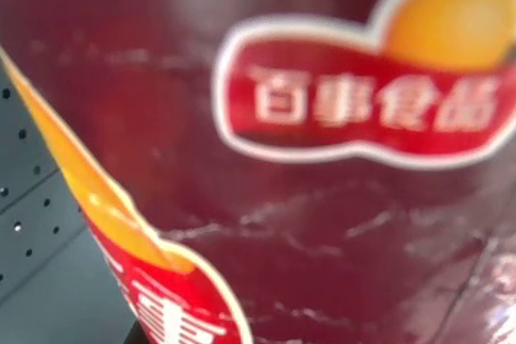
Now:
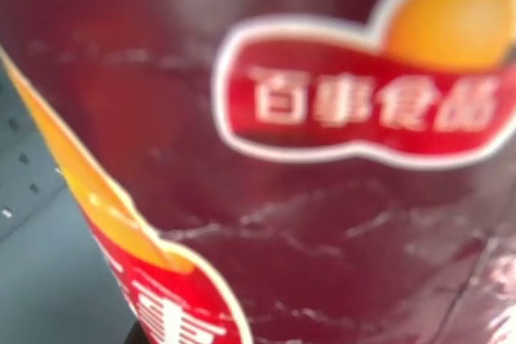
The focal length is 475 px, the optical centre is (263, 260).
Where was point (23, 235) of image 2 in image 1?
[72, 255]
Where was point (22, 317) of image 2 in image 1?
[76, 331]
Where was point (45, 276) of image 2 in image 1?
[95, 293]
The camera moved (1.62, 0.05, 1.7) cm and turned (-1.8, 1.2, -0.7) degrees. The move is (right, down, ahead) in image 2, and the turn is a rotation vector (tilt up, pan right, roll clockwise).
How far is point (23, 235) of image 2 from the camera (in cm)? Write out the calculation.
Match in image 1: (72, 255)
Lens distortion: small
Corrected for the turn = (72, 255) rotated by (1.8, -1.2, 0.7) degrees = (60, 238)
Disparity in x = 60 - 23 = 37 px
Pixels from centre = 60 - 263 = -203 px
Depth = (focal length · move right - pixels from centre · move ahead) / disparity = (475 · 1.62 - (-203) · 1.7) / 37 = (769.5 - (-345.1)) / 37 = 1114.6 / 37 = 30.1 cm
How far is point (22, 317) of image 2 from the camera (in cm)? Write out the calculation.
Match in image 1: (76, 331)
Lens distortion: small
Corrected for the turn = (76, 331) rotated by (1.8, -1.2, 0.7) degrees = (64, 314)
Disparity in x = 64 - 22 = 42 px
Pixels from centre = 64 - 263 = -199 px
Depth = (focal length · move right - pixels from centre · move ahead) / disparity = (475 · 1.62 - (-199) · 1.7) / 42 = (769.5 - (-338.3)) / 42 = 1107.8 / 42 = 26.4 cm
